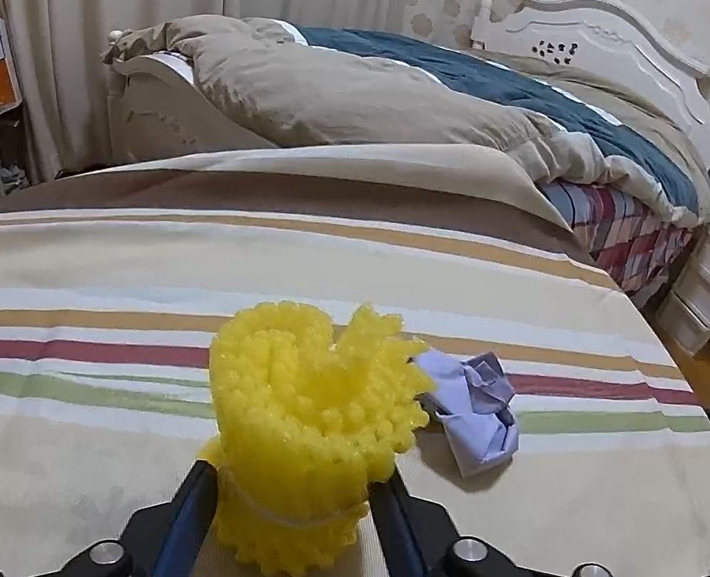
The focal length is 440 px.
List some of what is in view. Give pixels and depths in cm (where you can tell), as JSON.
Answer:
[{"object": "yellow foam net roll", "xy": [310, 432]}, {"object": "striped cloth", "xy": [1, 425], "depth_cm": 11.7}, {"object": "crumpled pale purple paper", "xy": [476, 410], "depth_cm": 15.3}]

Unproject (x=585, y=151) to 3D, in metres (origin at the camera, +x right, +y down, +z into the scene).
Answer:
(0.307, -0.190, 0.499)

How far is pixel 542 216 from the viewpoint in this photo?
31.2cm

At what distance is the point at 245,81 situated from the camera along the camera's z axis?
504 mm

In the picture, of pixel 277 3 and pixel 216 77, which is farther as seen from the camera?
pixel 277 3

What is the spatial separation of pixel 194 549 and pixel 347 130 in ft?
1.26

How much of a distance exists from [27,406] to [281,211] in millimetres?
180

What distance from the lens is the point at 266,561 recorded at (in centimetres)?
10.1

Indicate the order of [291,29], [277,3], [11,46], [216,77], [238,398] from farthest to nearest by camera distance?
[277,3] > [11,46] > [291,29] > [216,77] > [238,398]

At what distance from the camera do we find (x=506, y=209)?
30.4 cm

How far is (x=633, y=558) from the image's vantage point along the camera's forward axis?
0.409ft

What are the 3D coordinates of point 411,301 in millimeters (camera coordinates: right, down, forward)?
(29, 6, 219)

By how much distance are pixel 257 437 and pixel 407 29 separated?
2701mm

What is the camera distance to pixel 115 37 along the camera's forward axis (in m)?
1.17

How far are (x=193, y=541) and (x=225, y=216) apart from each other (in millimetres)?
201

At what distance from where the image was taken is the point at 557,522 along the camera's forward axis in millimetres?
135

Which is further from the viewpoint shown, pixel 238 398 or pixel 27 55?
pixel 27 55

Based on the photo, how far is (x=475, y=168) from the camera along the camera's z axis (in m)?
0.30
